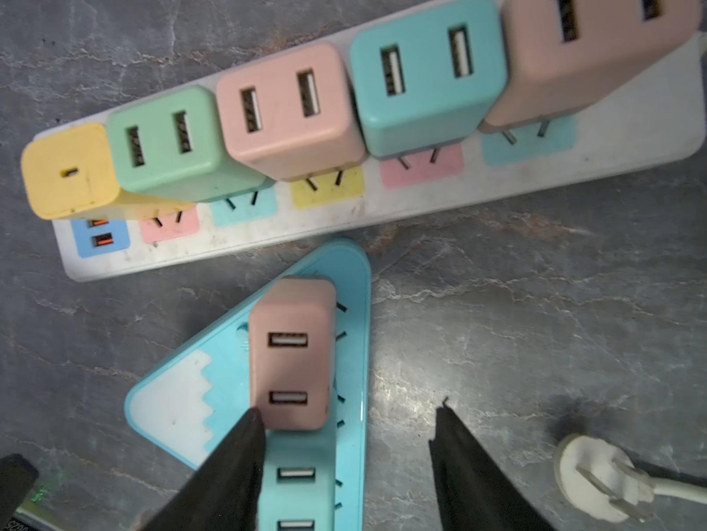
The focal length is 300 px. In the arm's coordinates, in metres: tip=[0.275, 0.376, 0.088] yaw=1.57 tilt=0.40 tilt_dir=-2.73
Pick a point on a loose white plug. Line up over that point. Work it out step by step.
Loose white plug: pixel (595, 478)
Where the gripper would land: (362, 368)
Gap right in the picture ~ 0.104 m
Gap up in the picture ~ -0.043 m
Picture right, in the arm's axes = (cos(yaw), sin(yaw)) = (cos(1.57), sin(1.57)) = (0.001, 1.000)
Picture up, in the arm's axes = (-sin(yaw), cos(yaw)) = (-1.000, 0.001)
Move = gap right * picture right + gap up * picture up = 0.104 * (0.001, 1.000) + (-0.043) * (-1.000, 0.001) = (0.043, 0.104) m
New position = tip + move = (0.275, 0.376) + (0.043, 0.104) = (0.318, 0.480) m
Distance to move = sqrt(0.043**2 + 0.104**2) = 0.113 m
Lined up to begin with (within 0.02 m)? 0.113 >= 0.02, so no
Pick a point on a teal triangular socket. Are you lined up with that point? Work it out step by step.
Teal triangular socket: pixel (347, 321)
Where the gripper would land: (362, 368)
Gap right in the picture ~ -0.007 m
Gap up in the picture ~ 0.021 m
Picture right, in the arm's axes = (cos(yaw), sin(yaw)) = (cos(1.57), sin(1.57)) = (0.001, 1.000)
Picture up, in the arm's axes = (-sin(yaw), cos(yaw)) = (-1.000, 0.001)
Move = gap right * picture right + gap up * picture up = -0.007 * (0.001, 1.000) + 0.021 * (-1.000, 0.001) = (-0.021, -0.007) m
New position = tip + move = (0.275, 0.376) + (-0.021, -0.007) = (0.254, 0.369) m
Distance to move = sqrt((-0.021)**2 + (-0.007)**2) = 0.022 m
Lined up (within 0.02 m)? 0.022 >= 0.02, so no
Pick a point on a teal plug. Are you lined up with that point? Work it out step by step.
Teal plug: pixel (297, 482)
Where the gripper would land: (362, 368)
Gap right in the picture ~ -0.016 m
Gap up in the picture ~ -0.019 m
Picture right, in the arm's axes = (cos(yaw), sin(yaw)) = (cos(1.57), sin(1.57)) = (0.001, 1.000)
Picture up, in the arm's axes = (-sin(yaw), cos(yaw)) = (-1.000, 0.001)
Move = gap right * picture right + gap up * picture up = -0.016 * (0.001, 1.000) + (-0.019) * (-1.000, 0.001) = (0.019, -0.016) m
New position = tip + move = (0.275, 0.376) + (0.019, -0.016) = (0.294, 0.360) m
Distance to move = sqrt(0.019**2 + (-0.016)**2) = 0.025 m
Lined up (within 0.02 m)? 0.025 >= 0.02, so no
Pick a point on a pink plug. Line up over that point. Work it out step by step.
Pink plug: pixel (293, 354)
Where the gripper would land: (362, 368)
Gap right in the picture ~ -0.018 m
Gap up in the picture ~ 0.022 m
Picture right, in the arm's axes = (cos(yaw), sin(yaw)) = (cos(1.57), sin(1.57)) = (0.001, 1.000)
Picture up, in the arm's axes = (-sin(yaw), cos(yaw)) = (-1.000, 0.001)
Move = gap right * picture right + gap up * picture up = -0.018 * (0.001, 1.000) + 0.022 * (-1.000, 0.001) = (-0.022, -0.018) m
New position = tip + move = (0.275, 0.376) + (-0.022, -0.018) = (0.253, 0.358) m
Distance to move = sqrt((-0.022)**2 + (-0.018)**2) = 0.028 m
Lined up to begin with (within 0.02 m)? 0.028 >= 0.02, so no
